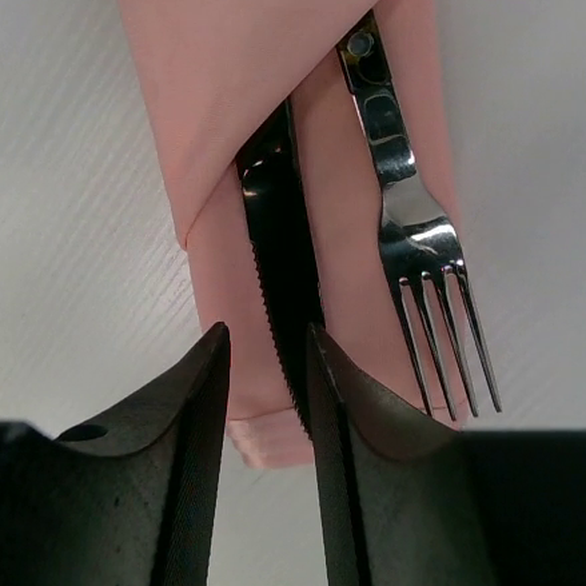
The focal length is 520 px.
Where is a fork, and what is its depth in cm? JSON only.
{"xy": [419, 243], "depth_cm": 16.0}
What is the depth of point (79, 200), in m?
0.173
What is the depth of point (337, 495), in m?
0.075
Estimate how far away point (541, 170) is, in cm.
16.4
